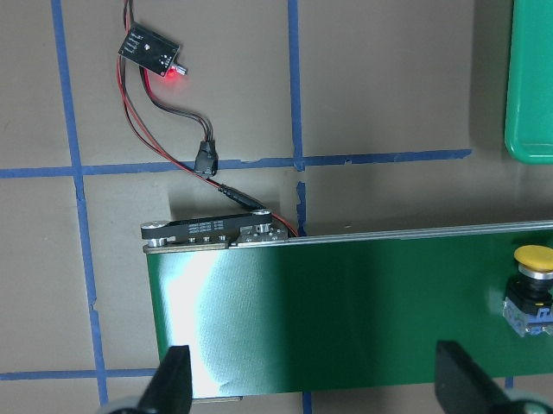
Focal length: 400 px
1. how much to nudge the hand left or right for the yellow-capped button
Round it. Don't use digits.
right nine inches
2. I'd like the distance from the camera to the yellow-capped button. Round it. Don't use digits.
fourteen inches
